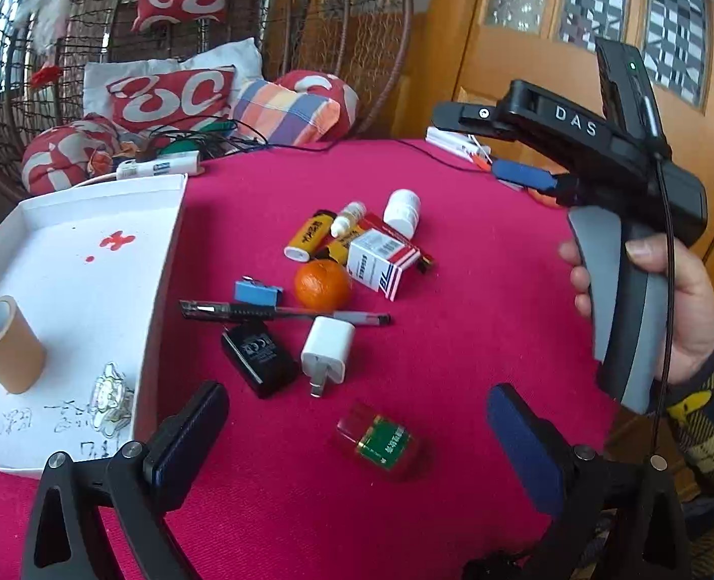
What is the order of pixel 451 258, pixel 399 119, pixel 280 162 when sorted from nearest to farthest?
pixel 451 258, pixel 280 162, pixel 399 119

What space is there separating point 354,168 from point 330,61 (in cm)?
52.1

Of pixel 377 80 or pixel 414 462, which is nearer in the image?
pixel 414 462

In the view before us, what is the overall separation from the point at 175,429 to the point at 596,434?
0.27m

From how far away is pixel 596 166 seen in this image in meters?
0.12

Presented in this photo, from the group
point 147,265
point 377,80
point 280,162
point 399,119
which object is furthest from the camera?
point 399,119

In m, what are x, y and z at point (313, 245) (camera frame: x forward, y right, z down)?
(0.272, -0.039, -0.040)

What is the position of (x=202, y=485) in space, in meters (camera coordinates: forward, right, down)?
(0.120, -0.079, 0.098)

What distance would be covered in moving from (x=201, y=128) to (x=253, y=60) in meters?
0.34

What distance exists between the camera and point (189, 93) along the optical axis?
639 millimetres

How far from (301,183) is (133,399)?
1.088 feet

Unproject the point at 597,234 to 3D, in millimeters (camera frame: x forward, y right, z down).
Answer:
(133, 133, -32)

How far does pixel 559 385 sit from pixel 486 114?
20.7 centimetres

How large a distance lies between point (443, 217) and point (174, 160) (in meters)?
0.37

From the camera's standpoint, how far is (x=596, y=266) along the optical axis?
135 millimetres

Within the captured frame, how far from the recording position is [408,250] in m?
0.25

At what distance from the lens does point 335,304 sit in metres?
0.21

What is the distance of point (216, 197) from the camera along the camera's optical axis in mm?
336

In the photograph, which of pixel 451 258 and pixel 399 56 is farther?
pixel 399 56

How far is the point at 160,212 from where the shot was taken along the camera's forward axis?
0.957 feet

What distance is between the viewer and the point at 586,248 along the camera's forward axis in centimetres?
13.8

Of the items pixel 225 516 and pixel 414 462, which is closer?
pixel 225 516

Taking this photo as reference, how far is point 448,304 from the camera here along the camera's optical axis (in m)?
0.26
